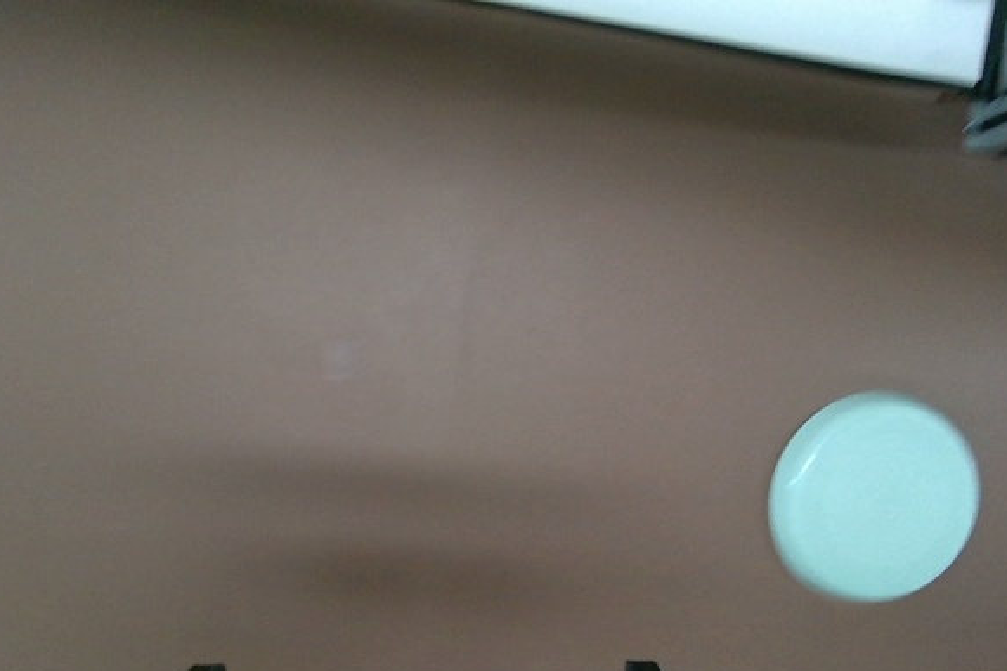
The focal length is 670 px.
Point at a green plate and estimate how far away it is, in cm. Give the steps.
Location: (874, 500)
Edge pixels: (835, 596), (913, 401)
Apparent span = √((913 − 835)² + (596 − 401)²) = 210 px
Real span ≈ 17.5 cm
Depth = focal length × real span ÷ apparent span = 670 × 17.5 ÷ 210 = 55.8 cm
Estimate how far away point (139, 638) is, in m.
0.53
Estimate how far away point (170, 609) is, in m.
0.53
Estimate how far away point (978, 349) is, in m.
0.57
